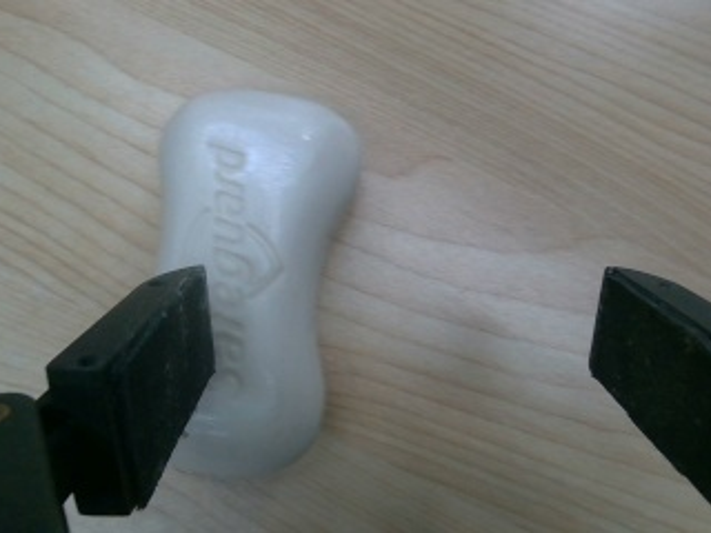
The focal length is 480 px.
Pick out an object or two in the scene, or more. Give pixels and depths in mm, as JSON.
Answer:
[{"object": "soap", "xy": [256, 256], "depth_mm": 108}]

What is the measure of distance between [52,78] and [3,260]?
2.22 inches

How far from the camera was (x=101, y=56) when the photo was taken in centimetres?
14.7

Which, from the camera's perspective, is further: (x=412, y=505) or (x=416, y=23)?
(x=416, y=23)

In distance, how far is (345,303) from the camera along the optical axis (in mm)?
136

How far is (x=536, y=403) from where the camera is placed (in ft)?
0.431

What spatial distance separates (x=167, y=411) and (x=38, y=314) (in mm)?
86

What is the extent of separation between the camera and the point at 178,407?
0.077 meters

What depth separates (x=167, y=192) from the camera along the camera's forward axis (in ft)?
0.375

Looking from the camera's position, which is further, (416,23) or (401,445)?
(416,23)

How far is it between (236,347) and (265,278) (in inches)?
0.63

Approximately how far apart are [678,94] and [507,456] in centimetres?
12.1

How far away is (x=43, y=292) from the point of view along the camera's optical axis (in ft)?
0.446

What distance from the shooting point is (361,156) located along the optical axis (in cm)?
14.3

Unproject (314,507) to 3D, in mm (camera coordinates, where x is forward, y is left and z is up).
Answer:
(127, 11, -64)

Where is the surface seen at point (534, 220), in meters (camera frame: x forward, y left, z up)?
(0.140, -0.052, 0.013)

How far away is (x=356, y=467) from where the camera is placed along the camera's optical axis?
0.129 m
